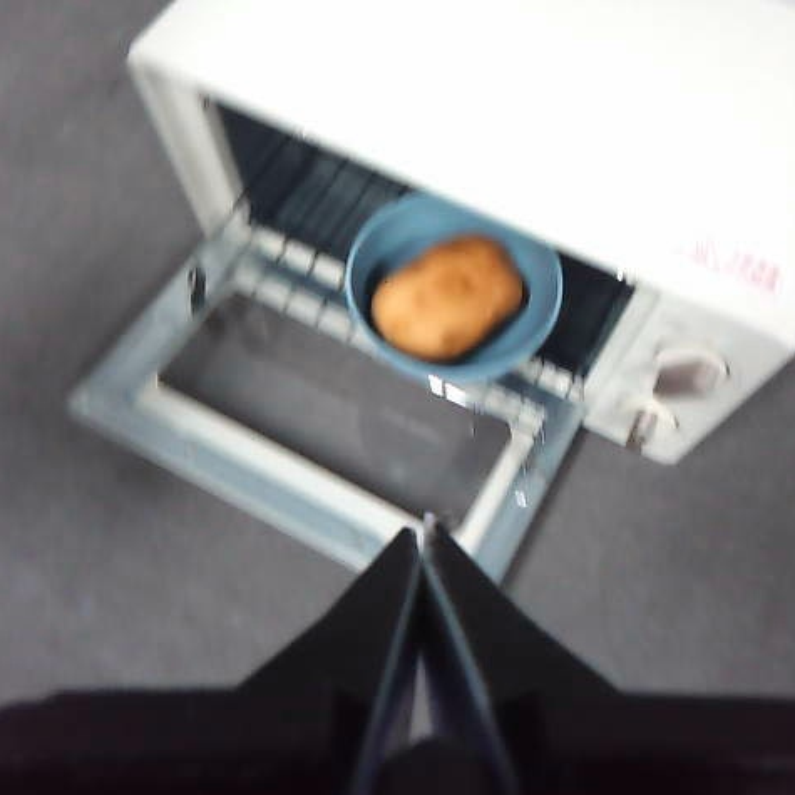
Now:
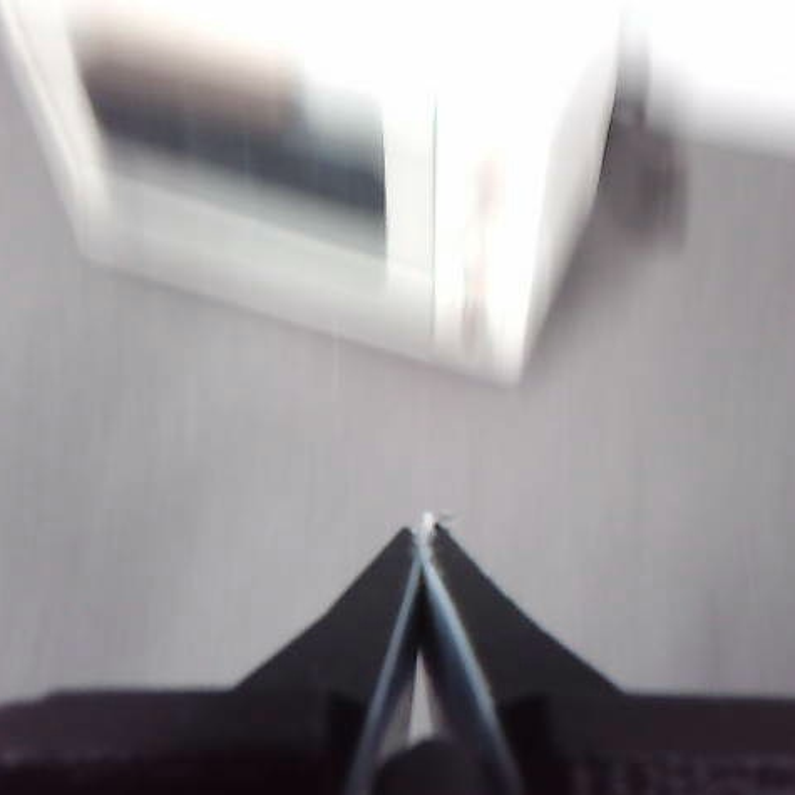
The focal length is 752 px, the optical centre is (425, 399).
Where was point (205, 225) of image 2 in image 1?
hidden
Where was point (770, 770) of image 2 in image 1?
on the gripper
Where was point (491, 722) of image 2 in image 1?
on the gripper
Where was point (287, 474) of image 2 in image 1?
hidden
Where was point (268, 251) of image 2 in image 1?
hidden
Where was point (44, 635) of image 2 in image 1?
hidden
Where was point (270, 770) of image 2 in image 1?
on the gripper
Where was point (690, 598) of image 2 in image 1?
out of view
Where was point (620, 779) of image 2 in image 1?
on the gripper
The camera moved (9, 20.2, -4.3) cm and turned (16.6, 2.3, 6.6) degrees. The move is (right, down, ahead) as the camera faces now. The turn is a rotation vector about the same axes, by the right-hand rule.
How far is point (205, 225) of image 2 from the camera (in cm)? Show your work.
In image 1: hidden, so can't triangulate
Depth: about 56.3 cm
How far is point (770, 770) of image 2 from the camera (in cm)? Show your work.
In image 1: it moves with the camera, so can't triangulate
Depth: about 5.3 cm
